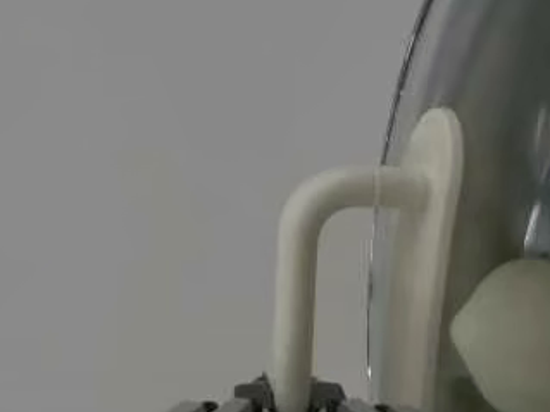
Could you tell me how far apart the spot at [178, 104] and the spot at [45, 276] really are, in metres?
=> 0.178 m
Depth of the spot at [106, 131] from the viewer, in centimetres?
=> 45.4 cm
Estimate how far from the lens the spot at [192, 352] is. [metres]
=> 0.485 m
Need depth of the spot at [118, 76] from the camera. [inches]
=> 17.8 in
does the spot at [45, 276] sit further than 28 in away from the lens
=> no
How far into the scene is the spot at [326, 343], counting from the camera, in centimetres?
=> 50.9 cm
